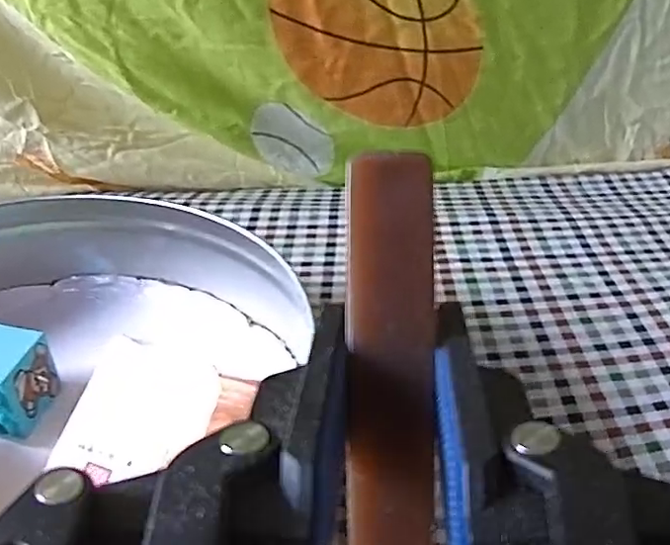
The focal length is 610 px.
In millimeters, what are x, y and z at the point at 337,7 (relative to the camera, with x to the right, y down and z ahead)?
(0, -181, 388)

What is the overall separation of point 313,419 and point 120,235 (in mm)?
253

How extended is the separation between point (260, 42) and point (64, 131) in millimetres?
177

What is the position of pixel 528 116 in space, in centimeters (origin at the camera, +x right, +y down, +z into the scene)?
(15.2, -12.1, 44.8)

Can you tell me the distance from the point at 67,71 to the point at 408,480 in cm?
41.9

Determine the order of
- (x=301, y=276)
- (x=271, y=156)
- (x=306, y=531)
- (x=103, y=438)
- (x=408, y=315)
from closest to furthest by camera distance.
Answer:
(x=306, y=531)
(x=408, y=315)
(x=103, y=438)
(x=301, y=276)
(x=271, y=156)

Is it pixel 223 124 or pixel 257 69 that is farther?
pixel 223 124

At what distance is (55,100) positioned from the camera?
0.426 meters

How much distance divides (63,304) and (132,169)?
0.181m

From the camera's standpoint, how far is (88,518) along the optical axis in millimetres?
71

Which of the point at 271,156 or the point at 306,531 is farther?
the point at 271,156

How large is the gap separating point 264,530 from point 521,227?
363 mm

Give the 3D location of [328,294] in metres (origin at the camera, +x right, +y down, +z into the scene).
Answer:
(-0.004, 0.012, 0.345)

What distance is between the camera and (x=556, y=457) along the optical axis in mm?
74

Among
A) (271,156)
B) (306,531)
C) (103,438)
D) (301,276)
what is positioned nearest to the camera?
(306,531)

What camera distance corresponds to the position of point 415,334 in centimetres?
10.8

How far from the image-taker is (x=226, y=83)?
16.65 inches

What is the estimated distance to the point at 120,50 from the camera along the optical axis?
1.326ft

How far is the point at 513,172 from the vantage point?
479mm

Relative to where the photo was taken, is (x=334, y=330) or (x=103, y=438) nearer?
(x=334, y=330)

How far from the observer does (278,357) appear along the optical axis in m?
0.265

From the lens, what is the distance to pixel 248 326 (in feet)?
0.938

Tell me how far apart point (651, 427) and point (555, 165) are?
299 mm
